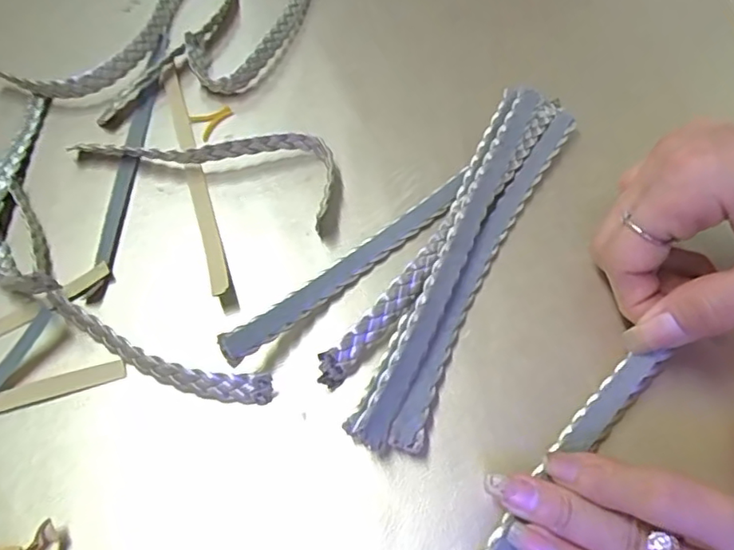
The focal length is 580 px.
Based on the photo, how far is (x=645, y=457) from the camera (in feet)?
0.708

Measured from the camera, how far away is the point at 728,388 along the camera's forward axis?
22.6 centimetres

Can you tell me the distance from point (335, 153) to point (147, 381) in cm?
14.5

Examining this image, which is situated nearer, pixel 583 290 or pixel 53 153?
pixel 583 290

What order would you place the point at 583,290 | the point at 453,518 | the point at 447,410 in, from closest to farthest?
the point at 453,518 < the point at 447,410 < the point at 583,290

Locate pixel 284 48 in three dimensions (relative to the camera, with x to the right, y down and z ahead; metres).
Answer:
(-0.050, -0.137, 0.348)

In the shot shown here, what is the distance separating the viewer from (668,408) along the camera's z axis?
0.734ft

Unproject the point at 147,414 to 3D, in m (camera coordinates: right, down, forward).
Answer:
(-0.089, 0.057, 0.236)

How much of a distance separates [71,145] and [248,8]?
0.151m

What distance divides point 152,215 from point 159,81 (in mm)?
98

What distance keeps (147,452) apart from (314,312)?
0.087 meters

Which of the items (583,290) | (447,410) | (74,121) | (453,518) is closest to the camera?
(453,518)

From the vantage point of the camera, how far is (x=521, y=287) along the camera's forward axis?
0.253m

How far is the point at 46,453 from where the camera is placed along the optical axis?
228 mm

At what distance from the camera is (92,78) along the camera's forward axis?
322 millimetres

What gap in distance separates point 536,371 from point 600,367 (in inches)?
1.01

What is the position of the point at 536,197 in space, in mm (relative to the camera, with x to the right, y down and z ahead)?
(82, -38, 279)

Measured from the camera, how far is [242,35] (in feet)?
1.183

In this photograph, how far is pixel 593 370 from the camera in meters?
0.233

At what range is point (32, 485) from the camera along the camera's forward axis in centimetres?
22.0

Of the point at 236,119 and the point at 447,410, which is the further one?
the point at 236,119

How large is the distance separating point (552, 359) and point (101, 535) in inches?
7.29

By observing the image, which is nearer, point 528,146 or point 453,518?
point 453,518
